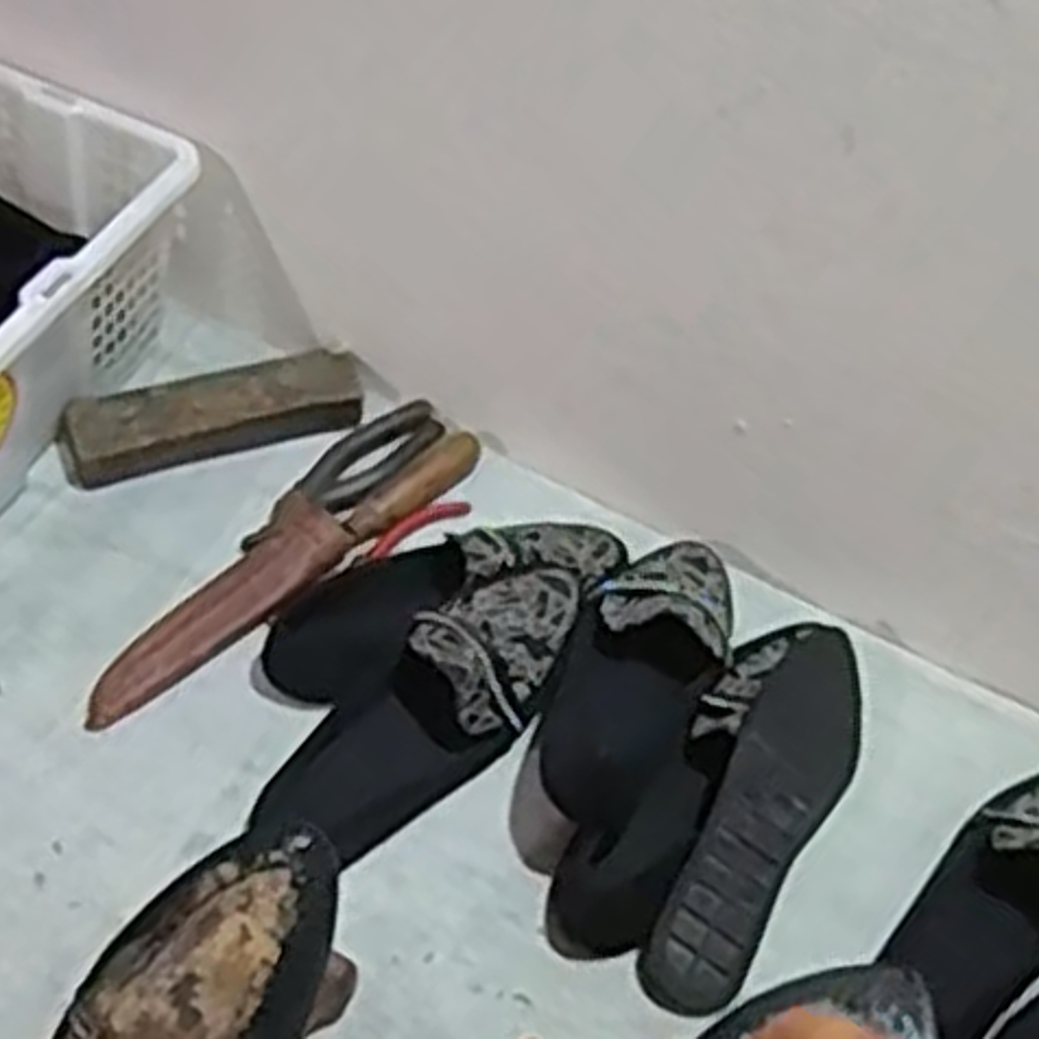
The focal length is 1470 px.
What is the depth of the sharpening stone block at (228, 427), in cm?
98.9
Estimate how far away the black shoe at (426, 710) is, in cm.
84.1
